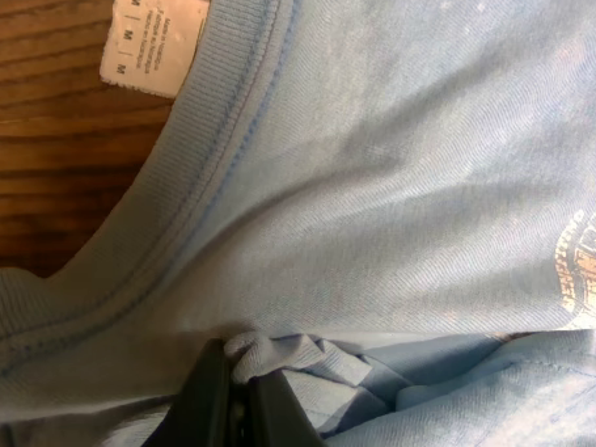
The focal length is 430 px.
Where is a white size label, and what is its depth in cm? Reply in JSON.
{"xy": [151, 37], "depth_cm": 11.1}
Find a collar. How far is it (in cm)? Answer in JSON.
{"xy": [173, 172], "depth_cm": 11.6}
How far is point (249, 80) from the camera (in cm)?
11.4
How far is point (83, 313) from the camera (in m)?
0.119
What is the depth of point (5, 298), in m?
0.117
